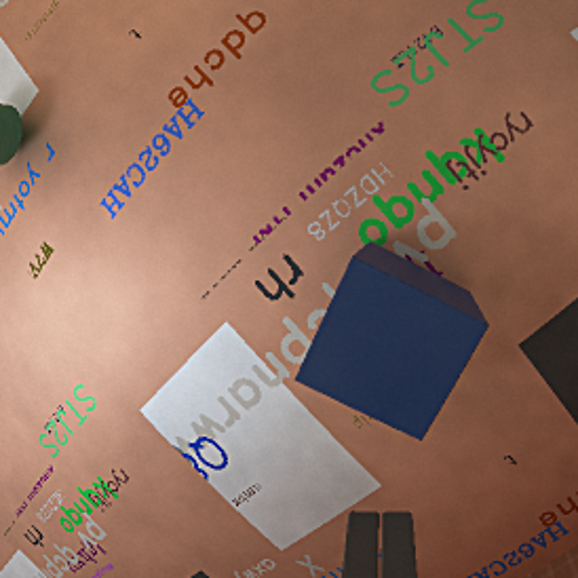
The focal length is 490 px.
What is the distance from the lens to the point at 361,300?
15.8 cm

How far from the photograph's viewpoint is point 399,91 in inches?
7.90

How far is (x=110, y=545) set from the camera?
29.5cm

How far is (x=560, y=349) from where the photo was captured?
201mm

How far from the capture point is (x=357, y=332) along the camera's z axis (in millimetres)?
160

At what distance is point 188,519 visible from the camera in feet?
0.891

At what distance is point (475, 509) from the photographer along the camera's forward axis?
22.5 cm

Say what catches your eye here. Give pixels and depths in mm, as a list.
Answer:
- block [393, 340]: 158 mm

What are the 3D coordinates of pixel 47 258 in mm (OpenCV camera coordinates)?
(-140, -20, 262)

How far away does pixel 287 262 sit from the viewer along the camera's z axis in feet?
0.744
